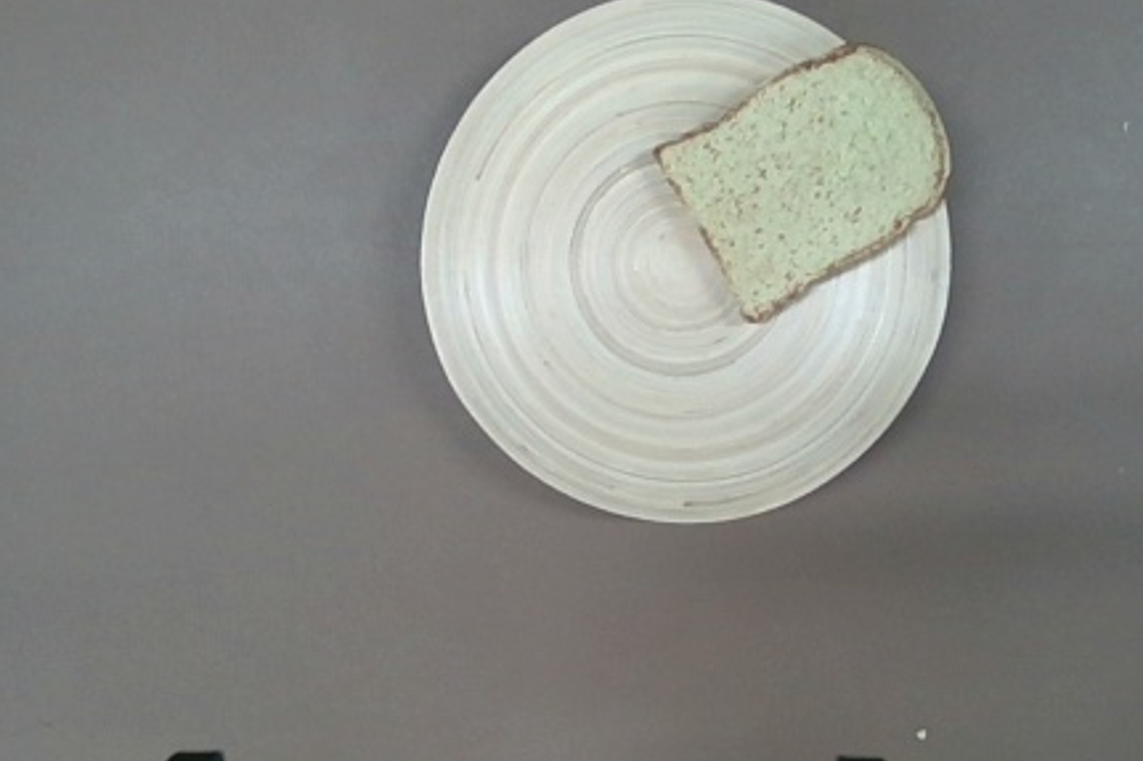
Query: The bread located at (826,165) width? Give it in m. A rough figure will do.
Result: 0.14
Query: How far is the plate from where the picture was taken? Give it in m. A rough figure will do.
Result: 0.63
